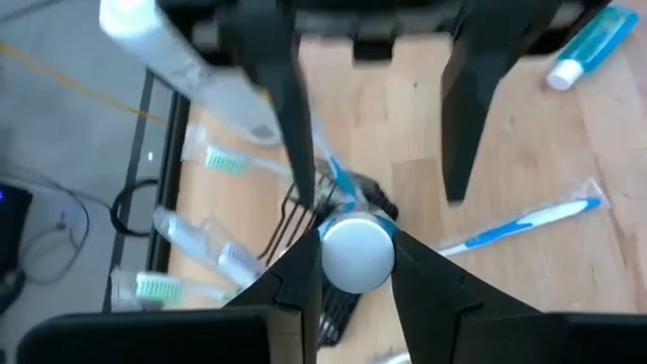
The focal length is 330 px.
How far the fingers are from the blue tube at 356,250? Approximately 1.7 cm.
